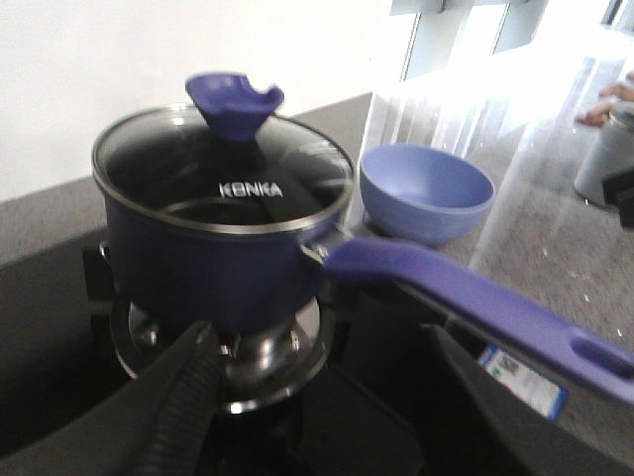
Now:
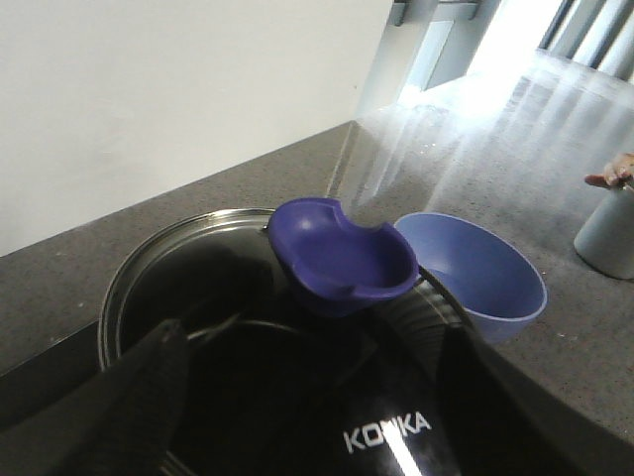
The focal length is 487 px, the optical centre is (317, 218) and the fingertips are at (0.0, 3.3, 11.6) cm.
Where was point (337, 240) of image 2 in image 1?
[239, 98]
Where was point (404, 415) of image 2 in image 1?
[263, 182]
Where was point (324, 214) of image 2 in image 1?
[232, 82]
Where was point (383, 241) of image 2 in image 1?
[269, 95]
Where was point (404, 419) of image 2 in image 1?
[263, 184]
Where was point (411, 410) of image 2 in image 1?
[269, 181]
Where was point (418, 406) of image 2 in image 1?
[275, 181]
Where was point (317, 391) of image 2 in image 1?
[210, 169]
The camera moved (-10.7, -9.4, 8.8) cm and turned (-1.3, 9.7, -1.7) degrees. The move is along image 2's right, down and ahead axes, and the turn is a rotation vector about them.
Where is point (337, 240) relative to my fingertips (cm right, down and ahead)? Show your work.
Match in image 1: (239, 98)
Lens distortion: small
With the camera's turn undone = (239, 98) rotated by (1.3, -9.7, 1.7) degrees = (154, 77)
Shift in x = 154 - 337 = -183 px
Pixels from centre = 154 - 317 = -163 px
Depth = (focal length · move right - pixels from centre · move ahead) / shift = (487 · (-10.7) - (-163) · 8.8) / (-183) = (-5210.9 - (-1434.4)) / (-183) = -3776.5 / (-183) = 20.6 cm
Right of the camera = (x - centre x) · depth / focal length = (337 - 317) · 20.6 / 487 = 0.8 cm
Down from the camera = (y - centre y) · depth / focal length = (240 - 218) · 20.6 / 487 = 0.9 cm
From the fingertips = (right, down, depth) - fingertips = (0.8, 0.9, 20.6) - (0.0, 3.3, 11.6) = (0.8, -2.4, 9.0) cm
Would closing now pinch that exact spot? no
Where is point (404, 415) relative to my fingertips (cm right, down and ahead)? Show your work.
Match in image 1: (263, 182)
Lens distortion: small
With the camera's turn undone = (263, 182) rotated by (1.3, -9.7, 1.7) degrees = (178, 167)
Shift in y = 167 - 415 = -248 px
Pixels from centre = 167 - 218 = -51 px
Depth = (focal length · move down - pixels from centre · move ahead) / shift = (487 · (-9.4) - (-51) · 8.8) / (-248) = (-4577.8 - (-448.8)) / (-248) = -4129 / (-248) = 16.6 cm
Right of the camera = (x - centre x) · depth / focal length = (404 - 317) · 16.6 / 487 = 3.0 cm
Down from the camera = (y - centre y) · depth / focal length = (415 - 218) · 16.6 / 487 = 6.7 cm
From the fingertips = (right, down, depth) - fingertips = (3.0, 6.7, 16.6) - (0.0, 3.3, 11.6) = (3.0, 3.4, 5.0) cm
Would closing now pinch that exact spot? no
